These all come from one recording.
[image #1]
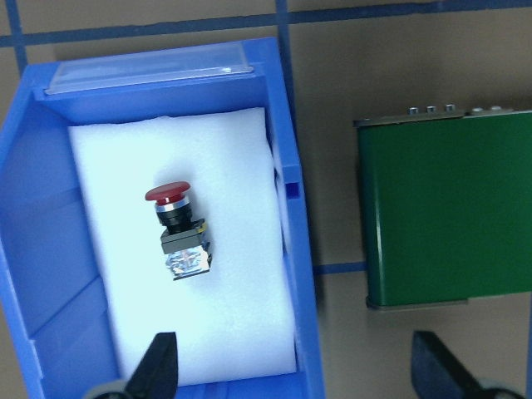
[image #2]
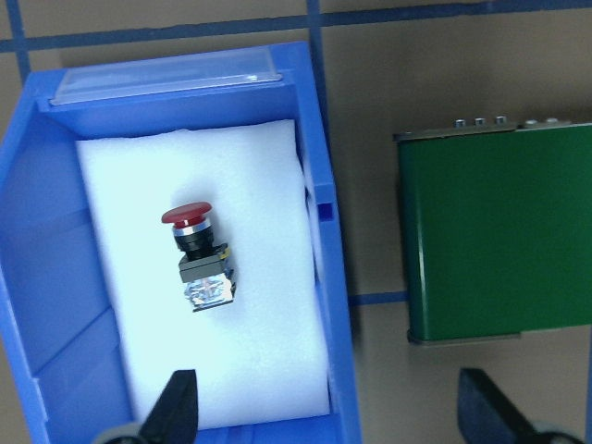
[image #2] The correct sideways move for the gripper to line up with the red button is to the left.
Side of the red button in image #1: left.
